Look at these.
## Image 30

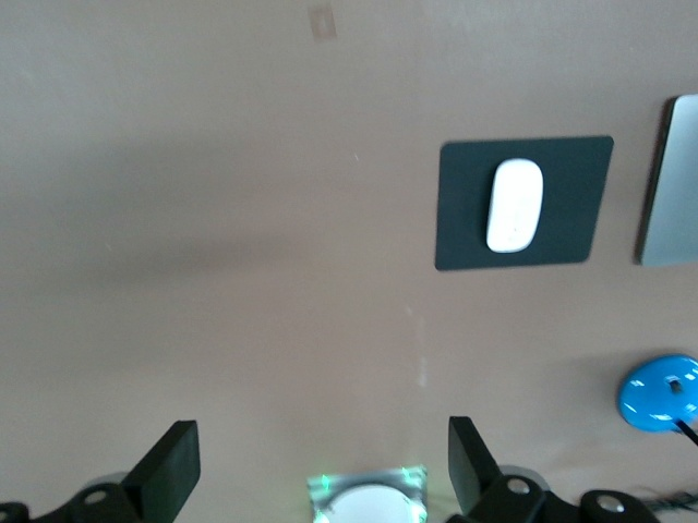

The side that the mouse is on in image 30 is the right.
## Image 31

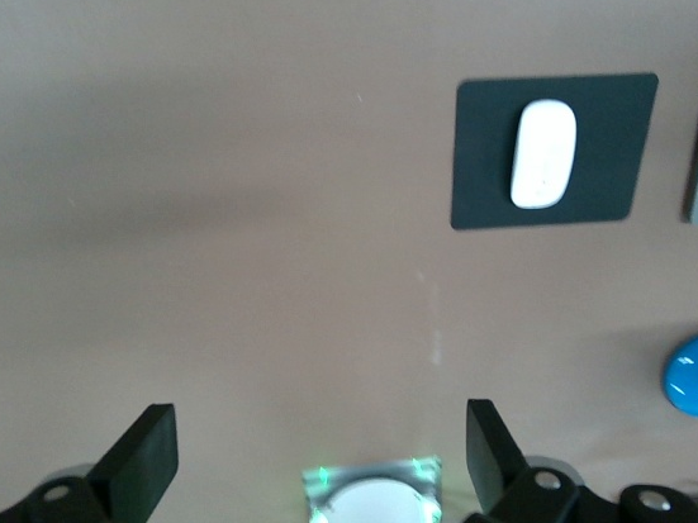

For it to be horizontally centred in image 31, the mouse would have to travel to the left.
